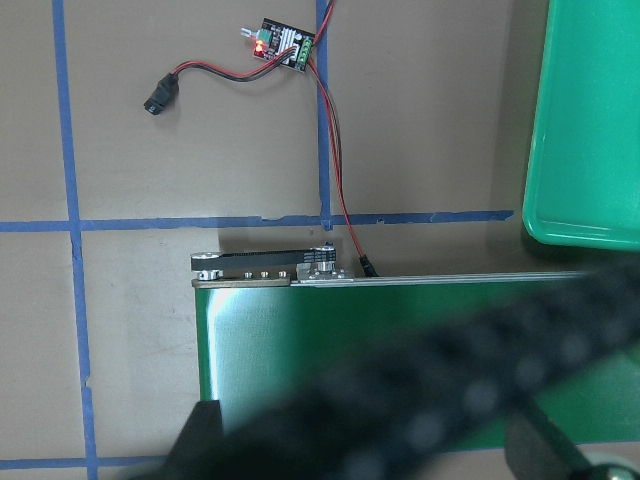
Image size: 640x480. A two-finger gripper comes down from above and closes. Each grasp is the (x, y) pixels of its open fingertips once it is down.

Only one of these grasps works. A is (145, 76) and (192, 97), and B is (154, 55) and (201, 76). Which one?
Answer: A

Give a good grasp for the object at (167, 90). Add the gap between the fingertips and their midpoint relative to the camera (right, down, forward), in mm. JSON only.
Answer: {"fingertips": [[148, 83], [183, 105]], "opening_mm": 36, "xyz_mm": [-144, -136, 427]}

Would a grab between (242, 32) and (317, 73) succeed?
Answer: Yes

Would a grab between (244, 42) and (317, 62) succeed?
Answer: Yes

